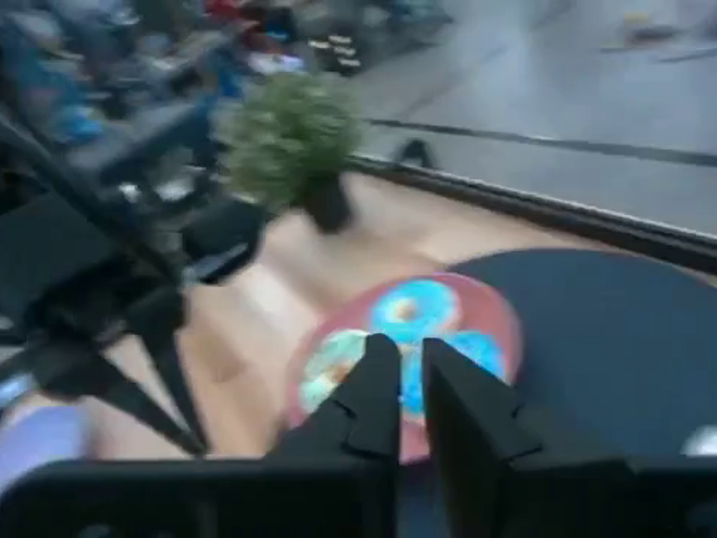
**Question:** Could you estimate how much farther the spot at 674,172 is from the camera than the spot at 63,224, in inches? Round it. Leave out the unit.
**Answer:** 67

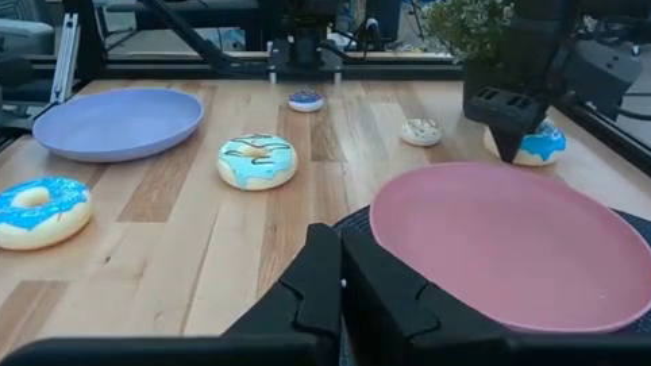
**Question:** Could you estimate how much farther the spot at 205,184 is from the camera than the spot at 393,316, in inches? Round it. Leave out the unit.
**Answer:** 14

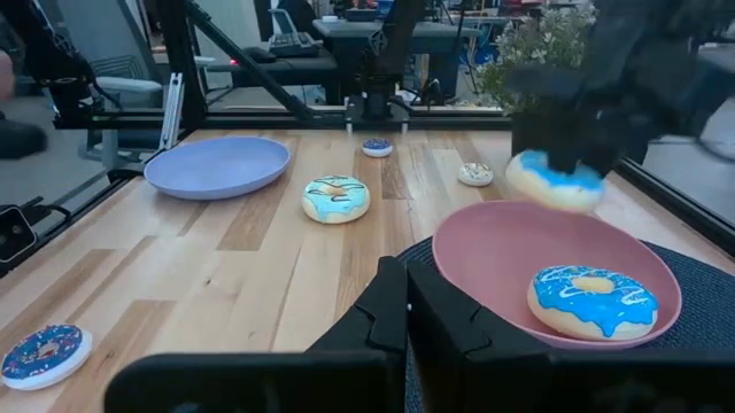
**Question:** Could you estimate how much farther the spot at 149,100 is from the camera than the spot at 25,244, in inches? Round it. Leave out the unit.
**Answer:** 39

